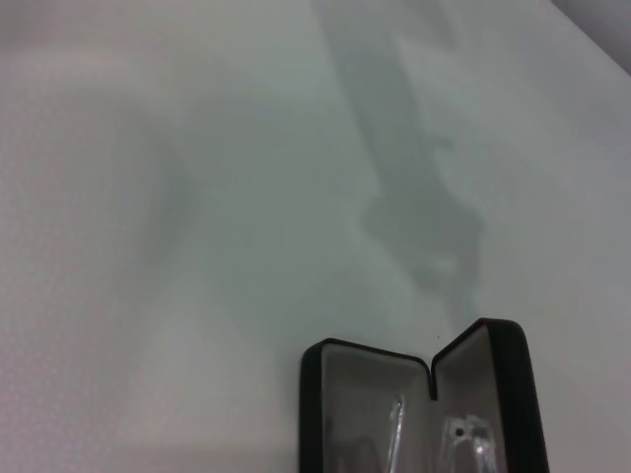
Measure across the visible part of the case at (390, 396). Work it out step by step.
True size ≈ 9.6 cm
Opposite edges: (300, 396), (535, 396)
Size in pixels = 535 - 300 = 235 px
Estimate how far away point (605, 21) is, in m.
0.622
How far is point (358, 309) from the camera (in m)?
0.302
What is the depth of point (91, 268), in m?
0.233
